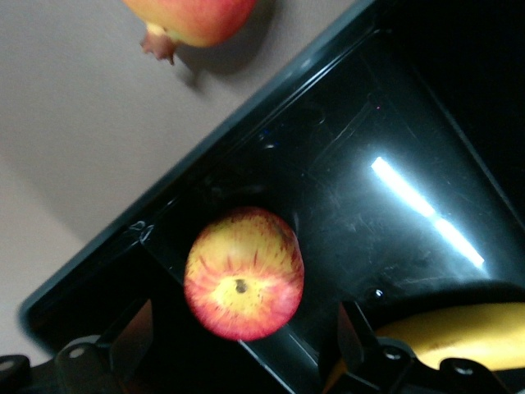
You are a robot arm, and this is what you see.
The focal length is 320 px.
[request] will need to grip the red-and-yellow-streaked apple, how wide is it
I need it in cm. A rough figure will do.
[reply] 6
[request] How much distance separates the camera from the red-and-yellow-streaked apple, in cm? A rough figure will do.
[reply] 16
